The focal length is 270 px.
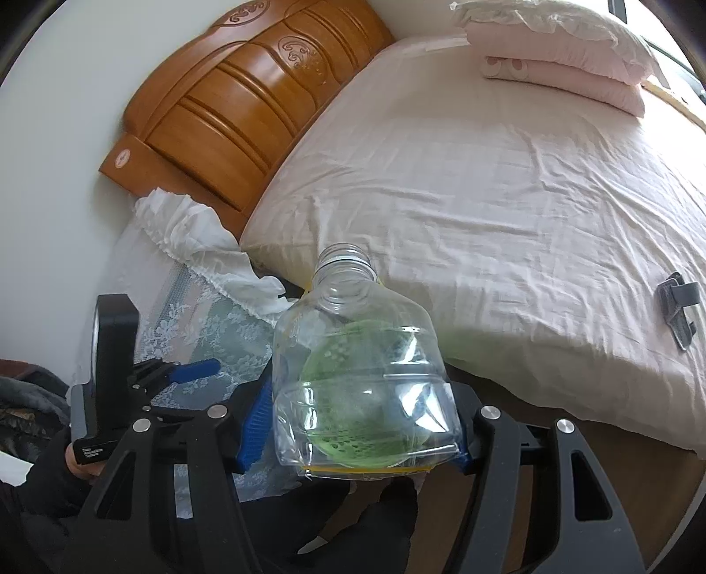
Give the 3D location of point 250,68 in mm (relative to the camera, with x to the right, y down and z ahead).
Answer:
(-340, -743, 633)

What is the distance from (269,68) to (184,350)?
36.14 inches

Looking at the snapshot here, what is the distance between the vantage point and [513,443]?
2.27 inches

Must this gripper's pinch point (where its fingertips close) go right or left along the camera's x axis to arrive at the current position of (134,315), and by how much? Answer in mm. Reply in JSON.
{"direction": "left", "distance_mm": 131}

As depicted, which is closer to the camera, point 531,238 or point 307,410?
point 307,410

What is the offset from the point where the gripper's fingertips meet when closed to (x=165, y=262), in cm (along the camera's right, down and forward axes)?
(-27.5, -7.8, 20.1)

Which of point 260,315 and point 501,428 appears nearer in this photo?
point 501,428

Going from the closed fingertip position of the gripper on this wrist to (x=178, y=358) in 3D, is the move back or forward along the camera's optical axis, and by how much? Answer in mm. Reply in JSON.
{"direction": "forward", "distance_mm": 196}

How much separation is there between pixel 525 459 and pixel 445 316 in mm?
413

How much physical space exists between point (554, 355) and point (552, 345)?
22 millimetres

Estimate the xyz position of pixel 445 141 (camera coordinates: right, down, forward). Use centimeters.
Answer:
(24.4, -39.4, 61.0)

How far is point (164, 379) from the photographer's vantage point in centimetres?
19.9

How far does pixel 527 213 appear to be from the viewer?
0.456 m

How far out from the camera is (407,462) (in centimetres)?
6.9

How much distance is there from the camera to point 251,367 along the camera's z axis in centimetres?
44.0

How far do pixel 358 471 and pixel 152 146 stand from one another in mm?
867

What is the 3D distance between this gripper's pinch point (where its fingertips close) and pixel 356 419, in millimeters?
53

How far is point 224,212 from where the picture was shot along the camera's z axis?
77.0 cm

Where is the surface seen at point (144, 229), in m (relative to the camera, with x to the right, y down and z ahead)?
(-0.448, -0.130, 0.449)

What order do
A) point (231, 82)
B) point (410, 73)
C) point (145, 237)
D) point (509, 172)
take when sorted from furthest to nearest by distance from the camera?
1. point (410, 73)
2. point (231, 82)
3. point (509, 172)
4. point (145, 237)

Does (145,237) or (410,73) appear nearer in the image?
(145,237)

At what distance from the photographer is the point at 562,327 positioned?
34.7 cm

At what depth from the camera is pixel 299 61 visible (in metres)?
0.735

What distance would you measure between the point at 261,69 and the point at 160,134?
409 mm

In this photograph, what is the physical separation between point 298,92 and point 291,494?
133.1cm

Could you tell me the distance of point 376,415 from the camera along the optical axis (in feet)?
0.251

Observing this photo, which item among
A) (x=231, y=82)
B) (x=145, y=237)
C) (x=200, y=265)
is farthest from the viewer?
(x=231, y=82)
